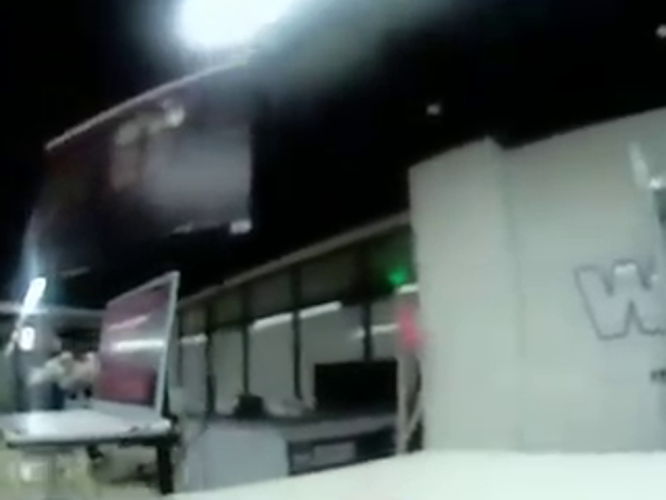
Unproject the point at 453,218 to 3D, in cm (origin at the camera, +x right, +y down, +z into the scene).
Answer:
(83.8, -23.8, 301.2)

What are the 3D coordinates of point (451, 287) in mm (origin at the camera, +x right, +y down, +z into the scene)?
(797, 233, 2891)

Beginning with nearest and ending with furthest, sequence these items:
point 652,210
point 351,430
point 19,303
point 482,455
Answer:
point 482,455 < point 652,210 < point 351,430 < point 19,303

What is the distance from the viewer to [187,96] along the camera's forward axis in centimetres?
76.4

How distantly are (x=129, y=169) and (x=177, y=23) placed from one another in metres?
1.814

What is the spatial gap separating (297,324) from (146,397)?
3.779 m

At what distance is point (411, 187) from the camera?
3.297m

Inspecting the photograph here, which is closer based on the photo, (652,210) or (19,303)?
(652,210)

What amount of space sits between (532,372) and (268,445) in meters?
1.673

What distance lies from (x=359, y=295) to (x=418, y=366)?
1.250 meters

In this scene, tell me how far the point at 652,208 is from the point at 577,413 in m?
1.306

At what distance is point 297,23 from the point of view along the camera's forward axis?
91.02 inches

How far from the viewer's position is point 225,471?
2.344 meters

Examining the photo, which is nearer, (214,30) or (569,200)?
(214,30)

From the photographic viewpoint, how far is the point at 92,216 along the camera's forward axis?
2.549 feet

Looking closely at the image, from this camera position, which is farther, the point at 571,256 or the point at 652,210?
the point at 571,256

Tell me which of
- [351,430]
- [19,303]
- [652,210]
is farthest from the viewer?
[19,303]

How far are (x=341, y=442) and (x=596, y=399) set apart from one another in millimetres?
1590

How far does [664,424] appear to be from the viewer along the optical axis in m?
1.879

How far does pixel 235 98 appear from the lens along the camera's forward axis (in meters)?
0.727

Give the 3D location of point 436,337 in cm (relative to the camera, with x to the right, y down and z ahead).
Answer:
(70.3, 56.9, 286.3)

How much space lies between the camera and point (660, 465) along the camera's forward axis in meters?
0.621

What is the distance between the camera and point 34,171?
2951 millimetres
